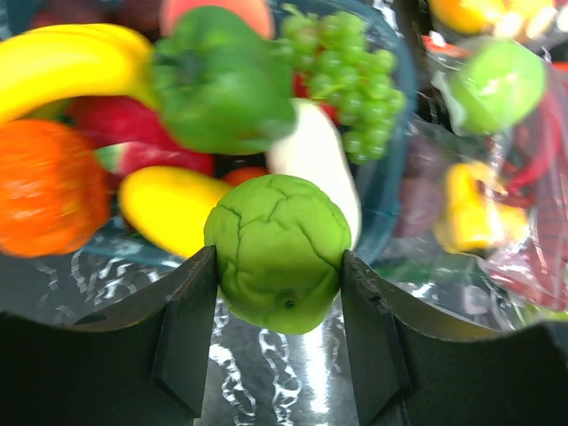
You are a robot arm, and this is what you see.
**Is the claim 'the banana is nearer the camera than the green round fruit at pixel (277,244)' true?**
no

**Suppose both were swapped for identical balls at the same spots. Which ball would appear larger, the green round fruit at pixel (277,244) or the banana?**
the green round fruit

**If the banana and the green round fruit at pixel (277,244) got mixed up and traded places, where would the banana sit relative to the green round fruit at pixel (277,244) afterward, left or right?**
right

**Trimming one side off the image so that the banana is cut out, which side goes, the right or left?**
left

